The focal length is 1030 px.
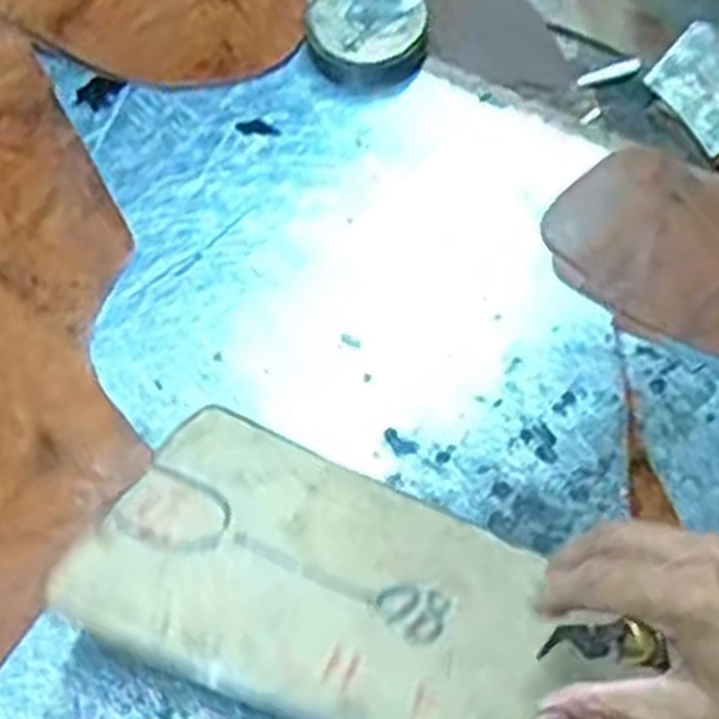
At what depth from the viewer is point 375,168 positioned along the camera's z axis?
66.8cm

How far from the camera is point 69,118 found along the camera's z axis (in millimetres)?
682

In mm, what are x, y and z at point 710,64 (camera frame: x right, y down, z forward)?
(226, -187, 724)

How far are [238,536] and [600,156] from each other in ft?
1.101

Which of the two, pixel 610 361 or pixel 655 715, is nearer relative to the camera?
pixel 655 715

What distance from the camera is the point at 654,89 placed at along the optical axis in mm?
714

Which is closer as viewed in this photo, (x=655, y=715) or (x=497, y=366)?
(x=655, y=715)

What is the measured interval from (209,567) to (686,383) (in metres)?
0.282

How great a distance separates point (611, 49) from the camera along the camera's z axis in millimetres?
743

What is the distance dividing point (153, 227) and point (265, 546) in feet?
0.775

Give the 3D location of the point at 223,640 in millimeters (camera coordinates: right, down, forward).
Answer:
(-61, 126, 445)

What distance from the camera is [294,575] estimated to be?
1.589 ft

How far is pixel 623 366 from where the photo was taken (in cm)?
58.3

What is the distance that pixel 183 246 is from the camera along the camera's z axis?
0.630 meters

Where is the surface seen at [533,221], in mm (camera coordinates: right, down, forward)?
(103, -79, 642)

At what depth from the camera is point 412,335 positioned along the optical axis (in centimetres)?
60.4

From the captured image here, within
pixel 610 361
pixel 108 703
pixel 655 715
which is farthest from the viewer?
pixel 610 361

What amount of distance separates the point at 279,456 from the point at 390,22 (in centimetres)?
30.9

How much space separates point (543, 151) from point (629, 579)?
0.346 m

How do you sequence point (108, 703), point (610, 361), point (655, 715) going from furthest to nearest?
1. point (610, 361)
2. point (108, 703)
3. point (655, 715)

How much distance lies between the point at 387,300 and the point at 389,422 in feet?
0.272

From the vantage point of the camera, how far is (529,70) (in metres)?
0.737
